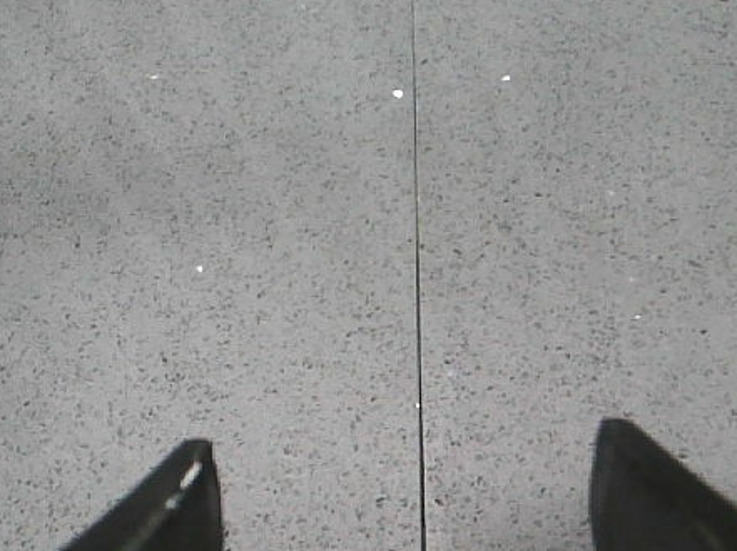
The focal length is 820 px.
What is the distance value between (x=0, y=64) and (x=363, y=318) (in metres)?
0.31

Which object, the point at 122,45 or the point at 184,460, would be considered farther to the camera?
the point at 122,45

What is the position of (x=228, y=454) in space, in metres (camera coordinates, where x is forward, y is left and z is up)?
(0.356, 0.060, -0.077)

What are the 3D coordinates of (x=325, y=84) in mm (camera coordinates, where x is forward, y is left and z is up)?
(467, 25, 109)

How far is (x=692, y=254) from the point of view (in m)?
0.36

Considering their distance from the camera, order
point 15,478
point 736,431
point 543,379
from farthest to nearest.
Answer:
point 15,478 > point 543,379 > point 736,431

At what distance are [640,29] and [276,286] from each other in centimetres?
24.2

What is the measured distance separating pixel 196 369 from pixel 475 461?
5.33 inches

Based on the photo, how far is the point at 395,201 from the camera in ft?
1.36

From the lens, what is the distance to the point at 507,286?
0.37 meters

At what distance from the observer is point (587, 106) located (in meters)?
0.42

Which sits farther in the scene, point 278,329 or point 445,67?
point 445,67

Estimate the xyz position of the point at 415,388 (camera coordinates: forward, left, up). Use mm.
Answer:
(356, -20, -49)

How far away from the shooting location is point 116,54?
51.4cm

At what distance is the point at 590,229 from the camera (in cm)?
38.2

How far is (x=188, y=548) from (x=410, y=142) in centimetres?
35.3

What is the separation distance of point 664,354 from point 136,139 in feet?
1.01

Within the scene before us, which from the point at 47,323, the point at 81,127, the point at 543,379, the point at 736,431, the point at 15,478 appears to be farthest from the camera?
the point at 81,127

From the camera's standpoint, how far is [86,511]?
355 millimetres

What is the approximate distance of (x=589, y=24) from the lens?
454mm

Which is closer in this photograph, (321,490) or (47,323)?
(321,490)

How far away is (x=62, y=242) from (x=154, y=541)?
0.38 metres

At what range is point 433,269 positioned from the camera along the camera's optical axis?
38.7cm
